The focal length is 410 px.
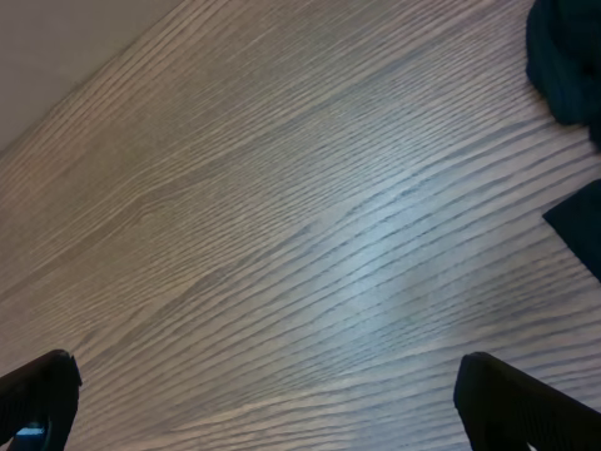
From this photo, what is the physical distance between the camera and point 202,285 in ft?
1.229

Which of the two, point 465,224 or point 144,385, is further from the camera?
point 144,385

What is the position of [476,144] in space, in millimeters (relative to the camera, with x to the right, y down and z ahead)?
(126, -58, 303)

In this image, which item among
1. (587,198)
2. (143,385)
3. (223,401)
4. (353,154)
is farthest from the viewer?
(143,385)

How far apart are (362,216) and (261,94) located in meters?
0.141

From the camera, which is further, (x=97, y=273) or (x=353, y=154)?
(x=97, y=273)

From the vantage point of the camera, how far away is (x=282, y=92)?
353 millimetres

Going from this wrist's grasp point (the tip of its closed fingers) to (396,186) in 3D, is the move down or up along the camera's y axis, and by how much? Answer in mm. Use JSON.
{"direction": "up", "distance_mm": 65}

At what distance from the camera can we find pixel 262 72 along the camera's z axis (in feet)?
1.180

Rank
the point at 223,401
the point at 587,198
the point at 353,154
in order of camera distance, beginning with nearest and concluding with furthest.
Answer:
1. the point at 587,198
2. the point at 353,154
3. the point at 223,401

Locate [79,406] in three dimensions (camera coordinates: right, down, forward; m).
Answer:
(-0.240, 0.197, 0.421)

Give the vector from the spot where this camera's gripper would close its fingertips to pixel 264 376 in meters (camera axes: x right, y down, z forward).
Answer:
(-0.023, 0.097, 0.257)

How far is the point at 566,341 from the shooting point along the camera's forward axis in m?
0.282

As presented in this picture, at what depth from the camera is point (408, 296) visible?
315 mm

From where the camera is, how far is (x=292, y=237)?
0.347 metres

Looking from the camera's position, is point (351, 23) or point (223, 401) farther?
point (223, 401)

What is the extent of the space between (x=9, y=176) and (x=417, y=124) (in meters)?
0.470

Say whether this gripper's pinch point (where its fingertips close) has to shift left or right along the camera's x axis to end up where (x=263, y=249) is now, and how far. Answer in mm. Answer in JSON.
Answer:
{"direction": "left", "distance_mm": 25}

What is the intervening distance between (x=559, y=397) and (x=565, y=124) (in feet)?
0.853

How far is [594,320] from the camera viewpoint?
0.278m

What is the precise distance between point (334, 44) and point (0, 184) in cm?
43.4

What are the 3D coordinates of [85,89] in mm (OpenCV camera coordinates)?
(-238, -150, 428)

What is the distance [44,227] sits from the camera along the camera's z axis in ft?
1.459

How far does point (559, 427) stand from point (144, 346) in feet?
1.287

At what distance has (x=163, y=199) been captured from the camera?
391 mm

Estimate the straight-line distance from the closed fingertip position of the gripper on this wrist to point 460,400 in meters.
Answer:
0.046
